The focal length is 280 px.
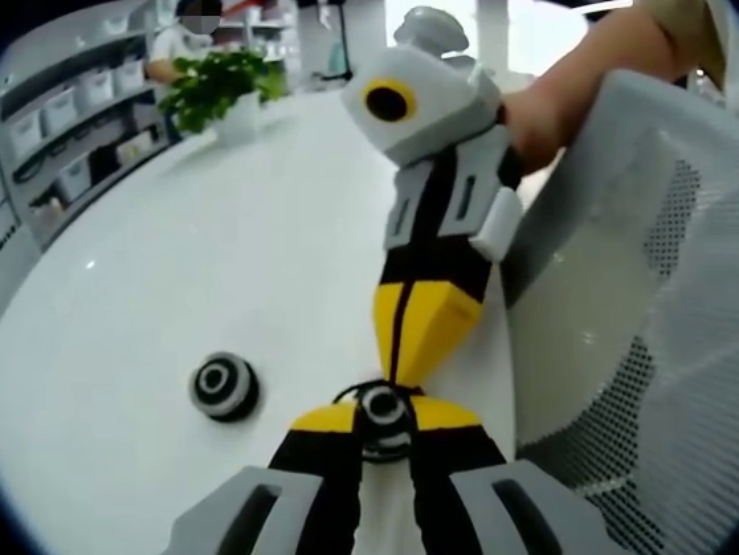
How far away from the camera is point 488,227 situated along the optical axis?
10.6cm

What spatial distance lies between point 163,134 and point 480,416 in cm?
294.5

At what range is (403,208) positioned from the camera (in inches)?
6.23

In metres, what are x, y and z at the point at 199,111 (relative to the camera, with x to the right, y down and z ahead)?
(-0.452, -0.430, 0.544)

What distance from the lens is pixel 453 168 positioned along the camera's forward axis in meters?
0.146

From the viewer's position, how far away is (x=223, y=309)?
0.205 metres

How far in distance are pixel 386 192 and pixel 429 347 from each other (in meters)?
0.240

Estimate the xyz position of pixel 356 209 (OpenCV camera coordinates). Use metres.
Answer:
(-0.014, -0.072, 0.292)

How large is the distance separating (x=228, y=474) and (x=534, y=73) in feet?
18.839

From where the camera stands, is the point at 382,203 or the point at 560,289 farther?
the point at 382,203

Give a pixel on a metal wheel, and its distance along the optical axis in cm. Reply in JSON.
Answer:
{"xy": [382, 412], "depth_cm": 12.2}

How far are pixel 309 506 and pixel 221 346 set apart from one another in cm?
16.0

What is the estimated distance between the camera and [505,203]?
0.345ft

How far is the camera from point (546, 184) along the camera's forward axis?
0.608 ft

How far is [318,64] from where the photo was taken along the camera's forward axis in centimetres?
353.4

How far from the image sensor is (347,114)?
705 millimetres

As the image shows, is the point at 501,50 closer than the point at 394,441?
No

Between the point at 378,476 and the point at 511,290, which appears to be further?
the point at 511,290
